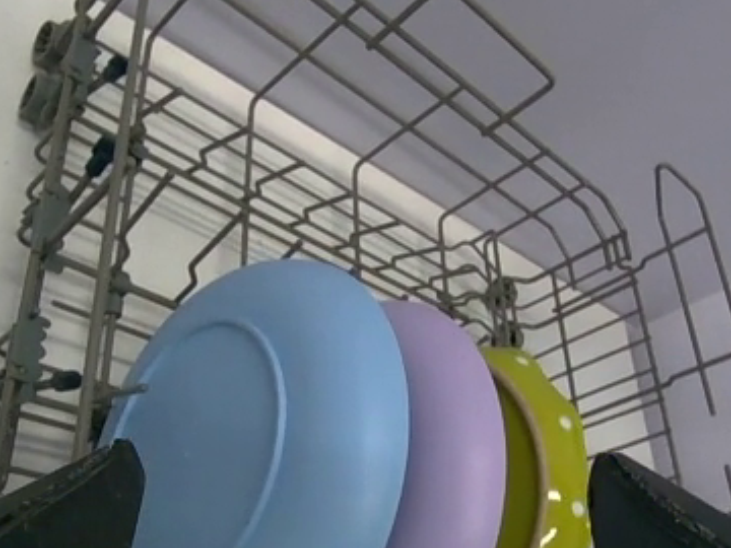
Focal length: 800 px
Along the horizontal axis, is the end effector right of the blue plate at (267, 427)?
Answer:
Yes.
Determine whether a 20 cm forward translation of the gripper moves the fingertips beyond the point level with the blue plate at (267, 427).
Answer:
Yes.
